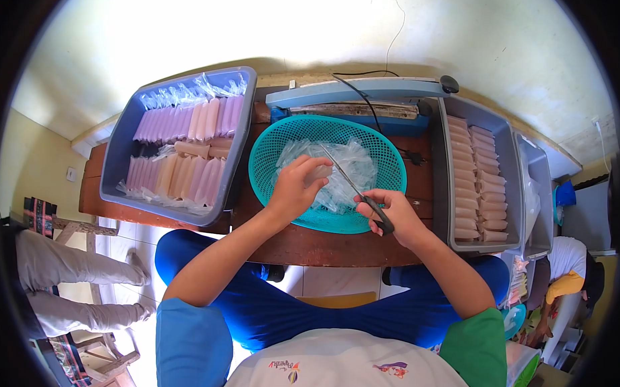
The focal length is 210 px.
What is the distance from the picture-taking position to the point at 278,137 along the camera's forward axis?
43.3 centimetres

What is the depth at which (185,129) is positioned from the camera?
0.46m

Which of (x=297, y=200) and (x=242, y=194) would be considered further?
(x=242, y=194)

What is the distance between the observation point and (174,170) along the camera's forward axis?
0.44 meters

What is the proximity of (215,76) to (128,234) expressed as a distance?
1004mm

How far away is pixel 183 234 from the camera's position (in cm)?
37.5

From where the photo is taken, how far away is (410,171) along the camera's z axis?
489 millimetres

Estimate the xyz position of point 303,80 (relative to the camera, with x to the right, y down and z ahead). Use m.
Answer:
(-0.018, -0.302, 0.489)

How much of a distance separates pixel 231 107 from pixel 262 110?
0.10 m

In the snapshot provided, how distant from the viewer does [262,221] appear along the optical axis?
1.043ft

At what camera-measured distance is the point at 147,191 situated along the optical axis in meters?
0.39

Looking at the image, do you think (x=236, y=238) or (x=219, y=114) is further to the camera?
(x=219, y=114)

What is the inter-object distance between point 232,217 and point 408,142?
0.52 m

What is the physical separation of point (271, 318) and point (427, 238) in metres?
0.37

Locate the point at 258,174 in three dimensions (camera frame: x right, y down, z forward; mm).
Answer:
(-104, -39, 407)

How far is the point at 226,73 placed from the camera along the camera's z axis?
0.40m

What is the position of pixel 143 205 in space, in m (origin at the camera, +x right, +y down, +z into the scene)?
(-0.362, 0.022, 0.336)

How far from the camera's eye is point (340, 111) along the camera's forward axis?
0.43 m

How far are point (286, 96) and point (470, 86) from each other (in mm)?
539

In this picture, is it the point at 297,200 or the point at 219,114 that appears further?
the point at 219,114

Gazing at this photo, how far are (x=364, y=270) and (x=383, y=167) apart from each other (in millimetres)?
464
